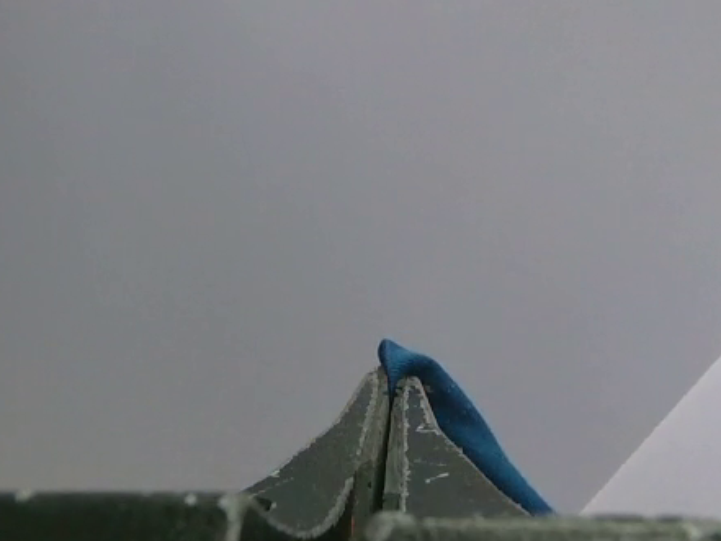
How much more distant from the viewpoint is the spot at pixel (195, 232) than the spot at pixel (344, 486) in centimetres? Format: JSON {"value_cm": 62.3}
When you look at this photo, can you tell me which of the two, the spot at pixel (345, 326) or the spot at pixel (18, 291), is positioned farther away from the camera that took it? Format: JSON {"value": "spot at pixel (345, 326)"}
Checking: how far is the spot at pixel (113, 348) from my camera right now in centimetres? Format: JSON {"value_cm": 72.9}
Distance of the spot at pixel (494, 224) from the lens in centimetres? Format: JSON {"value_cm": 79.2}
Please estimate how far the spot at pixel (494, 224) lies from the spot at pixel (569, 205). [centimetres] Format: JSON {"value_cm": 10.7}
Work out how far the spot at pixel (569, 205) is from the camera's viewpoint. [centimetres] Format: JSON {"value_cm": 80.9}
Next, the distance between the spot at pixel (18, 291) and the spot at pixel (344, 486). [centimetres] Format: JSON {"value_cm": 69.1}
